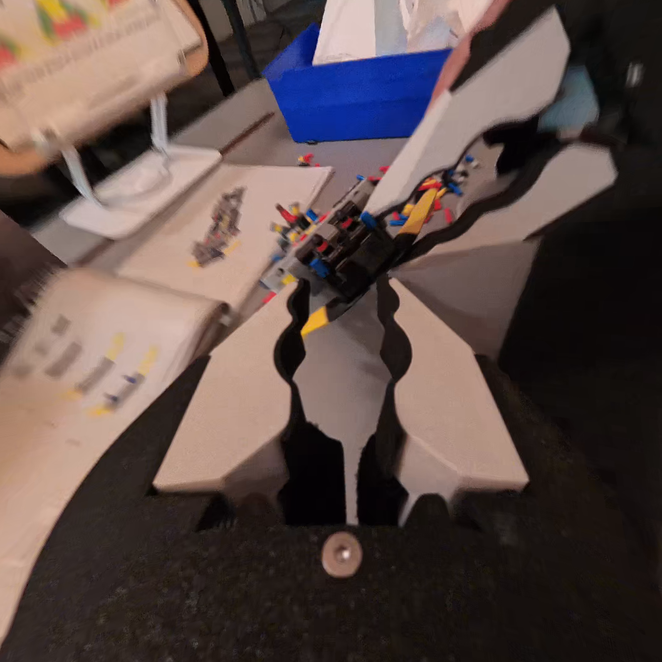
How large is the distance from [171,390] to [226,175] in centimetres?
50.8

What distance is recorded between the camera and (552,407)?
8.03 inches

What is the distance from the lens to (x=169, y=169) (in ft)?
1.842

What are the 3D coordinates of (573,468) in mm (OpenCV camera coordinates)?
(48, 27, 64)

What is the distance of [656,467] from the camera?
0.575 ft

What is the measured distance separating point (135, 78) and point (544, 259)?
505mm

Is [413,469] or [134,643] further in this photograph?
[413,469]

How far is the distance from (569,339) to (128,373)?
35.1 cm

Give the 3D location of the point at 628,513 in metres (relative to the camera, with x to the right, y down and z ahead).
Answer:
(0.154, 0.094, 0.168)

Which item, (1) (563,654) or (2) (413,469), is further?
(2) (413,469)

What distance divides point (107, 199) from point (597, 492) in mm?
658

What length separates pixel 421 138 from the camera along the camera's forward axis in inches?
5.36

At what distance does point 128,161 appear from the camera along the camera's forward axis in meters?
2.127

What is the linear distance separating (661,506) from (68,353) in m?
0.454

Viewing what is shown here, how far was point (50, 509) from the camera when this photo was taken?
0.259 metres

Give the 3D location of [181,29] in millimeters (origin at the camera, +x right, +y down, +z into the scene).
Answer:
(-195, -400, 442)

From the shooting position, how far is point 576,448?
18.9cm

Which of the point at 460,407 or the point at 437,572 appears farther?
the point at 460,407

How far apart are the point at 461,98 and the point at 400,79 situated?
35.7 cm

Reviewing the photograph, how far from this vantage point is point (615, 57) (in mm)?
111

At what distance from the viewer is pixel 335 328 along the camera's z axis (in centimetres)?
30.1
